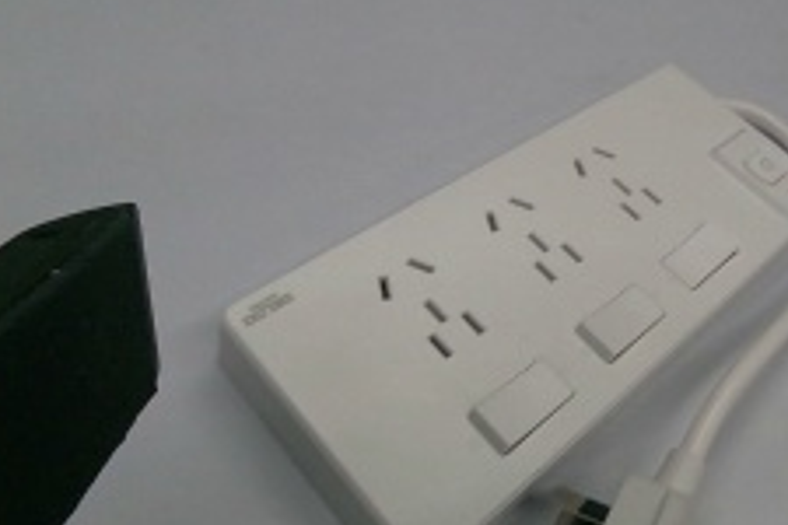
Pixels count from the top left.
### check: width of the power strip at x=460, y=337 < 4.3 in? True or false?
true

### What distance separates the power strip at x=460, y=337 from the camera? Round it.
roughly 8 in

